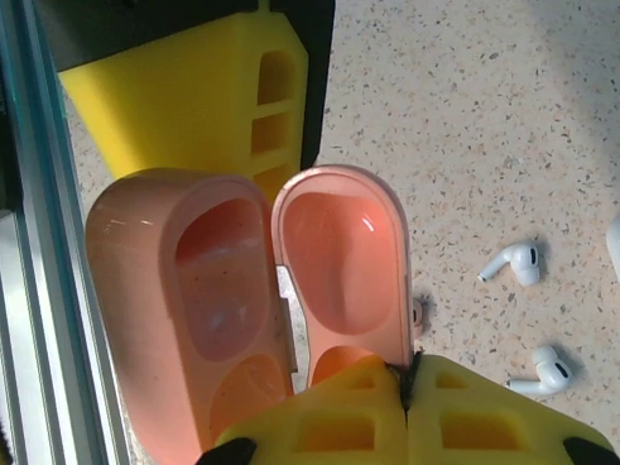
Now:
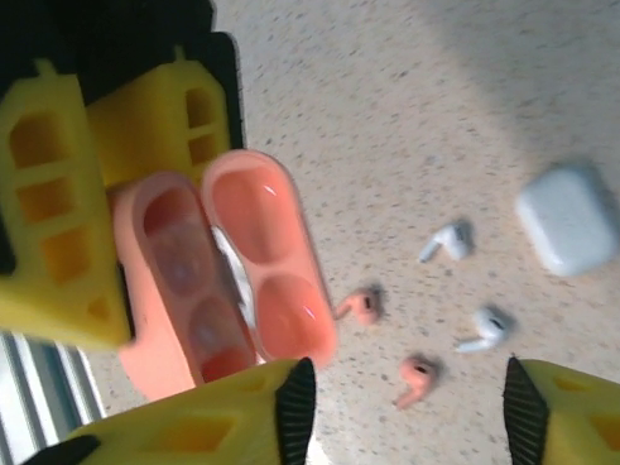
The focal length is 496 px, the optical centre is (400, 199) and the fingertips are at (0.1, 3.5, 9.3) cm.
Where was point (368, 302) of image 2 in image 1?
[414, 315]
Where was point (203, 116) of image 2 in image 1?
[278, 90]
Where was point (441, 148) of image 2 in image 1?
[526, 150]
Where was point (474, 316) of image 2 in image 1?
[534, 353]
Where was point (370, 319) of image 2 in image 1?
[415, 333]
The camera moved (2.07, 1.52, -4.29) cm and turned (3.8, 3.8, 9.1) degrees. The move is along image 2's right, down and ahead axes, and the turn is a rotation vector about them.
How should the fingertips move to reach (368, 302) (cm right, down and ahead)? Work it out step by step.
Same point in image 1: (414, 315)
Lens distortion: small
With the camera's turn undone = (414, 315) rotated by (-3.8, -3.8, -9.1) degrees = (402, 349)
Parallax in y = 349 - 302 = 47 px
Pixels from centre = 349 - 199 = 150 px
Depth = (focal length · move down - pixels from centre · move ahead) / parallax = (496 · 1.52 - 150 · (-4.29)) / 47 = (753.92 - (-643.5)) / 47 = 1397.42 / 47 = 29.7 cm
Right of the camera = (x - centre x) · depth / focal length = (368 - 400) · 29.7 / 496 = -1.9 cm
Down from the camera = (y - centre y) · depth / focal length = (302 - 199) · 29.7 / 496 = 6.2 cm
Offset = (right, down, depth) - fingertips = (-1.9, 6.2, 29.7) - (0.1, 3.5, 9.3) = (-2.0, 2.7, 20.4) cm
If I closed now, would that point be between the fingertips? no
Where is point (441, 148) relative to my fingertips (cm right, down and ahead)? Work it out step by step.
Same point in image 1: (526, 150)
Lens distortion: small
With the camera's turn undone = (526, 150) rotated by (-3.8, -3.8, -9.1) degrees = (485, 167)
Parallax in x = 485 - 441 = 44 px
Pixels from centre = 485 - 400 = 85 px
Depth = (focal length · move right - pixels from centre · move ahead) / parallax = (496 · 2.07 - 85 · (-4.29)) / 44 = (1026.72 - (-364.65)) / 44 = 1391.37 / 44 = 31.6 cm
Right of the camera = (x - centre x) · depth / focal length = (441 - 400) · 31.6 / 496 = 2.6 cm
Down from the camera = (y - centre y) · depth / focal length = (148 - 199) · 31.6 / 496 = -3.2 cm
Offset = (right, down, depth) - fingertips = (2.6, -3.2, 31.6) - (0.1, 3.5, 9.3) = (2.5, -6.7, 22.3) cm
If I closed now, would that point be between the fingertips? no
